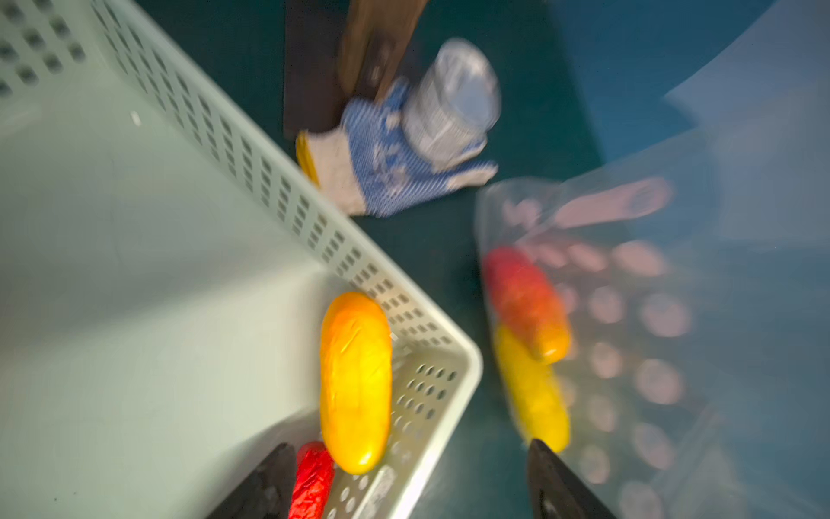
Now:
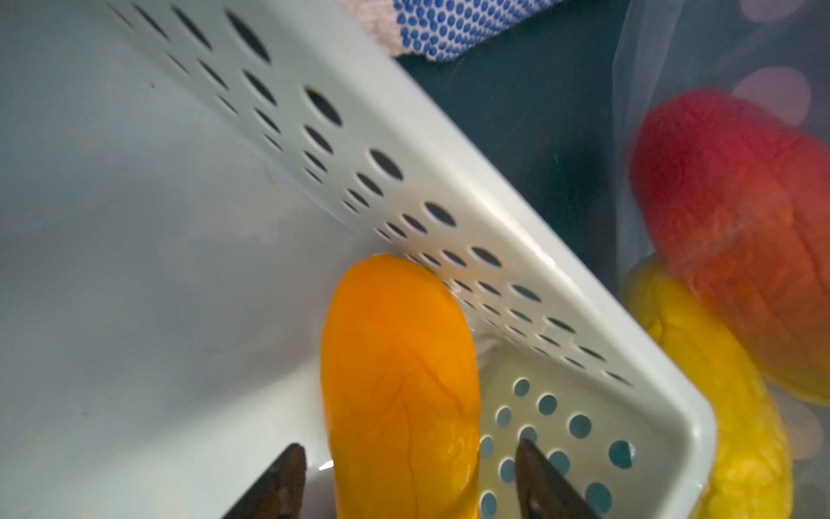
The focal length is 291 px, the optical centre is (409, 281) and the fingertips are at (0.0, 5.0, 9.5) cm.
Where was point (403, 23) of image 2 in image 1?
[368, 201]
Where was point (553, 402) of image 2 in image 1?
[432, 369]
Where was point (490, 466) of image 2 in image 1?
[403, 408]
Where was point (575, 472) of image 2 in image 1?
[436, 389]
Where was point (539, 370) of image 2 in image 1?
[428, 357]
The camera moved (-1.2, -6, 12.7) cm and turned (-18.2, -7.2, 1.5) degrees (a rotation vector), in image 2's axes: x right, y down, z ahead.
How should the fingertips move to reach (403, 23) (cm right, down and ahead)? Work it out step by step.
Match in image 1: (368, 201)
Lens distortion: small
Without the rotation = (368, 201) rotated by (18.2, 7.2, -1.5) degrees = (398, 90)
Disparity in y = 90 - 23 = 67 px
Pixels from centre = 90 - 281 = -191 px
Depth = (focal length × move down - pixels from centre × move ahead) / disparity = (291 × (-6) - (-191) × 12.7) / 67 = (-1746 - (-2425.7)) / 67 = 679.7 / 67 = 10.1 cm
Right of the camera ≈ -0.2 cm
Down from the camera ≈ -8.4 cm
Offset = (right, down, depth) - fingertips = (-0.2, -8.4, 10.1) - (0.0, 5.0, 9.5) = (-0.2, -13.4, 0.6) cm
Between the fingers? no
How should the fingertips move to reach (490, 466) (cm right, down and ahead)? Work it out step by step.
Match in image 1: (403, 408)
Lens distortion: small
Without the rotation = (403, 408) rotated by (18.2, 7.2, -1.5) degrees = (441, 308)
Disparity in y = 308 - 466 = -158 px
Pixels from centre = 308 - 281 = 27 px
Depth = (focal length × move down - pixels from centre × move ahead) / disparity = (291 × (-6) - 27 × 12.7) / (-158) = (-1746 - 342.9) / (-158) = -2088.9 / (-158) = 13.2 cm
Right of the camera ≈ 3.7 cm
Down from the camera ≈ 7.8 cm
Offset = (right, down, depth) - fingertips = (3.7, 7.8, 13.2) - (0.0, 5.0, 9.5) = (3.7, 2.8, 3.7) cm
Between the fingers? no
